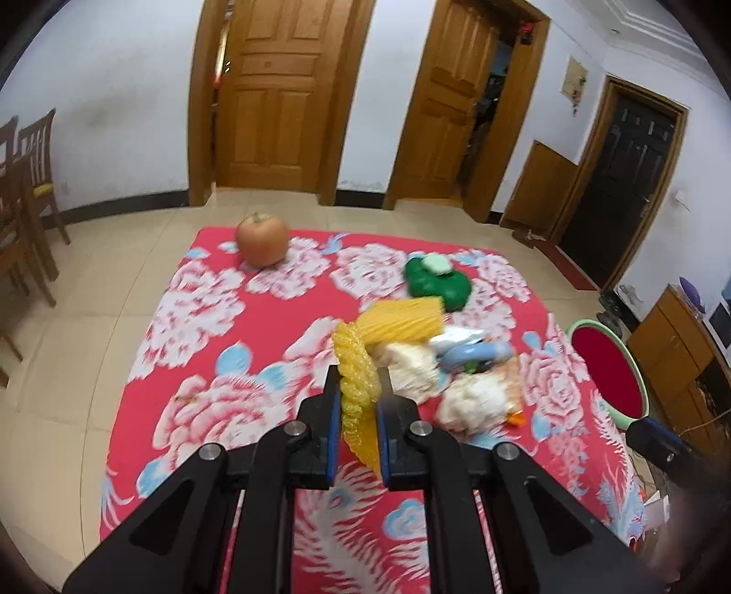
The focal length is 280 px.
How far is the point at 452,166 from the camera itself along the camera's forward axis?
2.250 metres

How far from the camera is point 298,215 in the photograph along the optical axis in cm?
164.0

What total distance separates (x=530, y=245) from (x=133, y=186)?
3.102 m

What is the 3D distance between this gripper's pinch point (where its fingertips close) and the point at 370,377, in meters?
0.025

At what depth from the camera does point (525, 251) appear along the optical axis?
2.015 m

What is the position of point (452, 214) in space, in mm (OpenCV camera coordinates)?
(754, -731, 2196)

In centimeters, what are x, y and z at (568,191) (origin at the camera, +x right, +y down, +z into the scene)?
(205.0, -110.0, 208.2)

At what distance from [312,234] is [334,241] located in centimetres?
3.8

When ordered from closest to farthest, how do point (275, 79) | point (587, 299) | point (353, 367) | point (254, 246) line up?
1. point (353, 367)
2. point (254, 246)
3. point (275, 79)
4. point (587, 299)

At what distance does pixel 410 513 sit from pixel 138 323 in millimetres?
1126

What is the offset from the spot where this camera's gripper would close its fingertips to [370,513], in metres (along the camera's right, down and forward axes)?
(0.006, 0.114, 0.026)

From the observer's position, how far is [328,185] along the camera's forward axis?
173.3cm

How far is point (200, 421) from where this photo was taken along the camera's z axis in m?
0.180

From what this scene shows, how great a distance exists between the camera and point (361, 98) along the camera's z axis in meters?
1.357

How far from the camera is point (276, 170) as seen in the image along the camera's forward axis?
1.780 meters

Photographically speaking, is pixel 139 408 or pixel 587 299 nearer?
pixel 139 408

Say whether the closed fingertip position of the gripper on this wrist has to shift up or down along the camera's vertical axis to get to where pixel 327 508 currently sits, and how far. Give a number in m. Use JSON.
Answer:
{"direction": "down", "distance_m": 0.108}

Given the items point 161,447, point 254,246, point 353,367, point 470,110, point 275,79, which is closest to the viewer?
point 353,367

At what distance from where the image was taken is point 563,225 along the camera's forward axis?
7.500ft

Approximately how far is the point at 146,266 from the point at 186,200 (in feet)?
2.168

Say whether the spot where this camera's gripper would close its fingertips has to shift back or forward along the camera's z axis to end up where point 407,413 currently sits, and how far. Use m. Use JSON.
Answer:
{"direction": "back", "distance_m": 0.045}

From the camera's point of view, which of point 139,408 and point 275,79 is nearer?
point 139,408

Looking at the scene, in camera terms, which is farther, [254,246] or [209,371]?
[254,246]

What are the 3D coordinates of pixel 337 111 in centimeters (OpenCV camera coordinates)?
(-14.8, -113.4, 139.3)

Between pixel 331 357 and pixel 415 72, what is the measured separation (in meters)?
1.821

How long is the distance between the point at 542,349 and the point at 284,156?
6.357 feet

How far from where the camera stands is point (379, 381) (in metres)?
0.108
